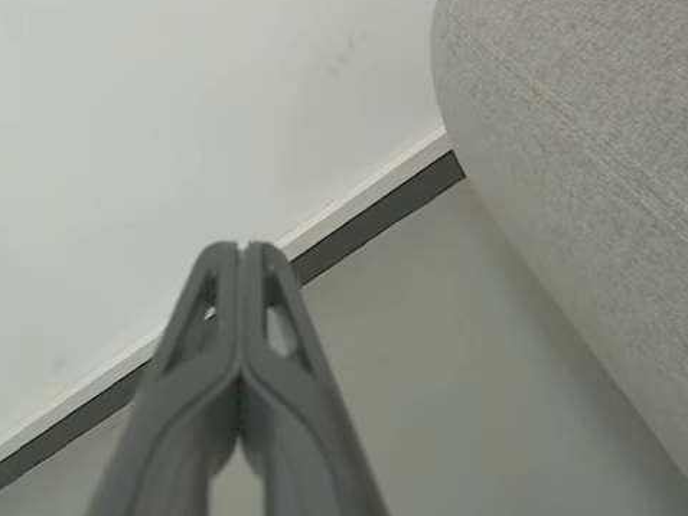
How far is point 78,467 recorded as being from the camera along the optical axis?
2.850 feet

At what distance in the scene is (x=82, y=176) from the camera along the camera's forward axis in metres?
0.693

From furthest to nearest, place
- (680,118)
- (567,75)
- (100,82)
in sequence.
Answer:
1. (100,82)
2. (567,75)
3. (680,118)

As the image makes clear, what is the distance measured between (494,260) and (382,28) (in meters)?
0.252

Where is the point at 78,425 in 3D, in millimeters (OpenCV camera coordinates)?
(-347, 219, 892)

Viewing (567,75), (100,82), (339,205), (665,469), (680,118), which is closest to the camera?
(680,118)

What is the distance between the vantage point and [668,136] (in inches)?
10.24

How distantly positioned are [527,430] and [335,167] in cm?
32.9

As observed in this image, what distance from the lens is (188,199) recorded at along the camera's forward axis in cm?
74.2

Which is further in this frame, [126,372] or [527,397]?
[126,372]

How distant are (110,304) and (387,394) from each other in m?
0.337

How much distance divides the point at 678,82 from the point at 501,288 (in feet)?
1.454

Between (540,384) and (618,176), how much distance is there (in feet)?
1.212

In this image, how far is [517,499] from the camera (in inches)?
22.41

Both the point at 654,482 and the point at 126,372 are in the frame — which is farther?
the point at 126,372

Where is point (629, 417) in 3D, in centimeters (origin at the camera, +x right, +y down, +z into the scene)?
(20.9, 11.8, 56.1)

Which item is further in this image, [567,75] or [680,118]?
[567,75]

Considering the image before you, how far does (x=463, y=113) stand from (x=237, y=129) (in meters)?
0.354

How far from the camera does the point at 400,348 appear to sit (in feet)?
2.355

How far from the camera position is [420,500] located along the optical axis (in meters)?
0.611

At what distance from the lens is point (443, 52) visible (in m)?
0.425

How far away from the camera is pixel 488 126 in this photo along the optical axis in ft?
1.225

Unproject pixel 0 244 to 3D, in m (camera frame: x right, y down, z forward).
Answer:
(-0.369, -0.014, 0.715)
